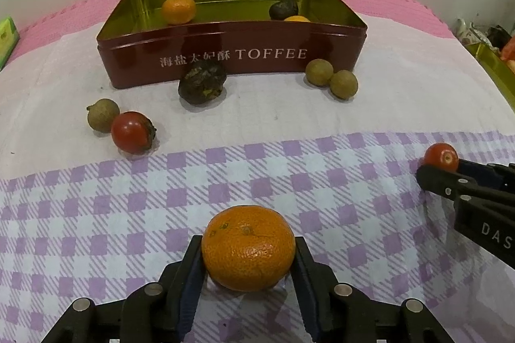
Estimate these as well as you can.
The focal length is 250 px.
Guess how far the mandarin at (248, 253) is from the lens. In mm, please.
95 millimetres
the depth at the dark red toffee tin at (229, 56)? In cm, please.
18.3 centimetres
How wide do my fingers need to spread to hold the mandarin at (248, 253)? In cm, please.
4.1 centimetres
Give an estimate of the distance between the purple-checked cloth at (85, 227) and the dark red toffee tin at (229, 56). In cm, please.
16.5 centimetres
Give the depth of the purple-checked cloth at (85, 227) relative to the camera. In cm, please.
13.1 centimetres
